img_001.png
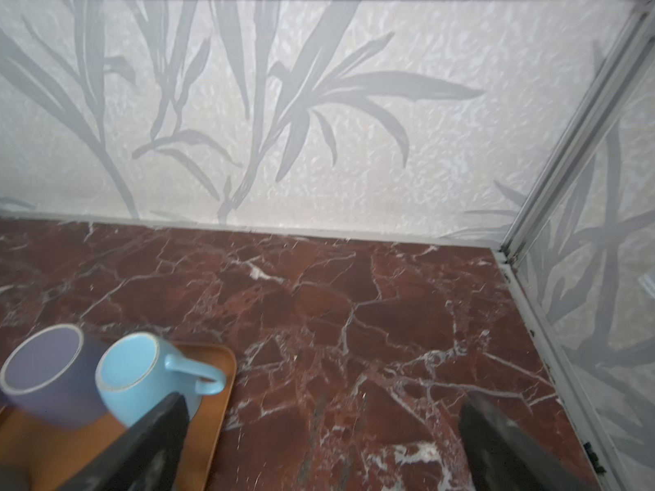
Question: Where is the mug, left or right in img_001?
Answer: Left

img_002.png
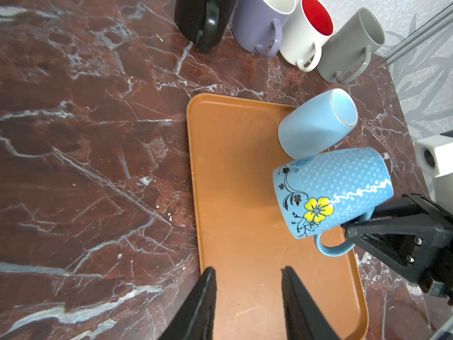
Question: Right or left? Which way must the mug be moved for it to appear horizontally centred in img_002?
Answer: Left

